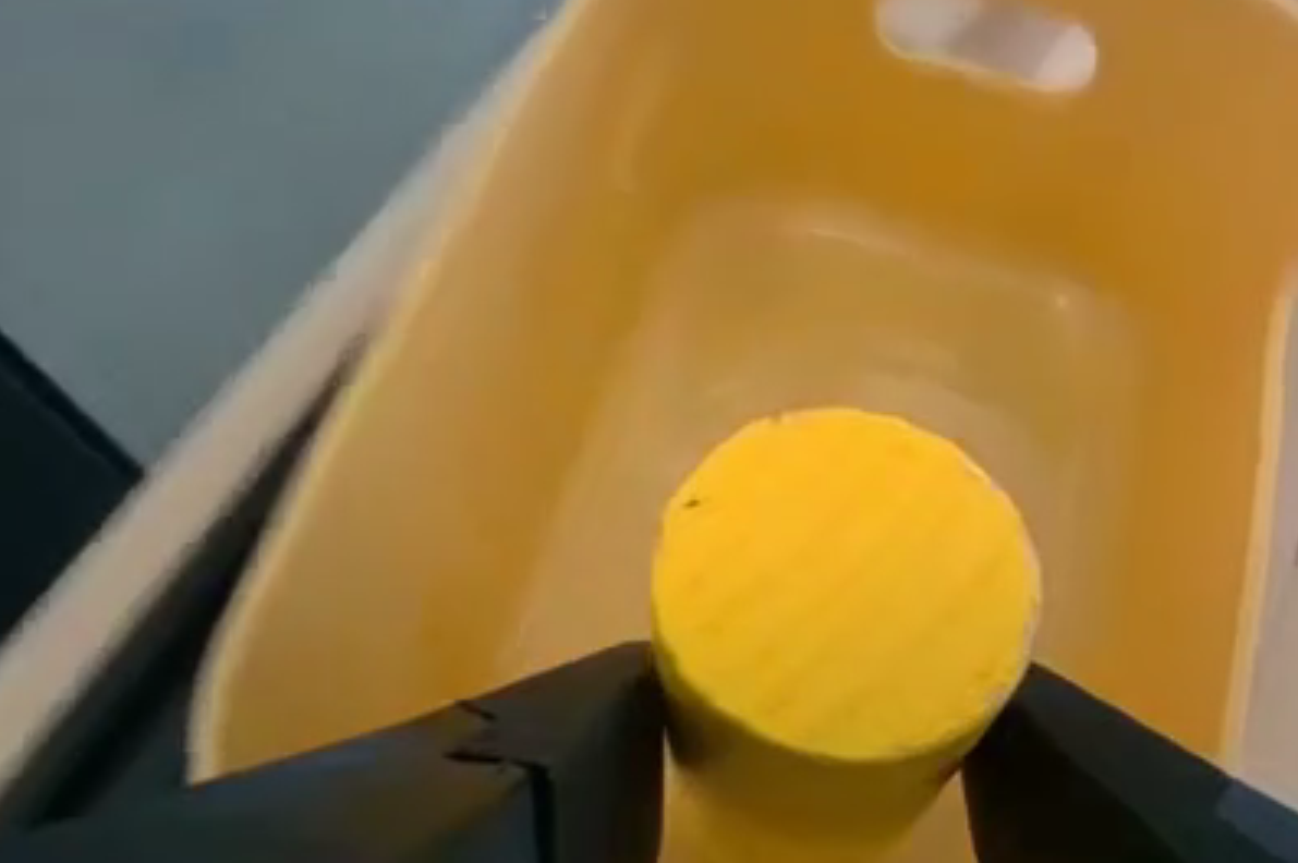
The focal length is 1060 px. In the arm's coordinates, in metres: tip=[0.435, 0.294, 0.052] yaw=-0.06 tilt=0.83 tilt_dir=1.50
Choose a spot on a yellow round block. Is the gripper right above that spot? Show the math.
Yellow round block: pixel (841, 609)
Spot straight below the gripper: (811, 699)
Gap right in the picture ≈ -0.001 m
Gap up in the picture ≈ -0.005 m (as if seen from straight overhead; perspective puts the point's pixel above the landing spot)
Picture right, in the arm's axes = (cos(yaw), sin(yaw)) = (cos(-0.06), sin(-0.06)) = (0.998, -0.060)
Picture up, in the arm's axes = (-sin(yaw), cos(yaw)) = (0.060, 0.998)
Move = gap right * picture right + gap up * picture up = -0.001 * (0.998, -0.060) + (-0.005) * (0.060, 0.998) = (-0.001, -0.005) m
Target = tip + move = (0.435, 0.294) + (-0.001, -0.005) = (0.434, 0.289) m
Length of the move = sqrt((-0.001)^2 + (-0.005)^2) = 0.005 m
Lined up (within 0.02 m)? 0.005 < 0.02, so yes
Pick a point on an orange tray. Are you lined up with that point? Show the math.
Orange tray: pixel (1195, 308)
Spot straight below the gripper: (811, 699)
Gap right in the picture ≈ 0.061 m
Gap up in the picture ≈ 0.065 m
Picture right, in the arm's axes = (cos(yaw), sin(yaw)) = (cos(-0.06), sin(-0.06)) = (0.998, -0.060)
Picture up, in the arm's axes = (-sin(yaw), cos(yaw)) = (0.060, 0.998)
Move = gap right * picture right + gap up * picture up = 0.061 * (0.998, -0.060) + 0.065 * (0.060, 0.998) = (0.065, 0.061) m
Target = tip + move = (0.435, 0.294) + (0.065, 0.061) = (0.500, 0.355) m
Length of the move = sqrt(0.065^2 + 0.061^2) = 0.089 m
Lined up (within 0.02 m)? 0.089 >= 0.02, so no
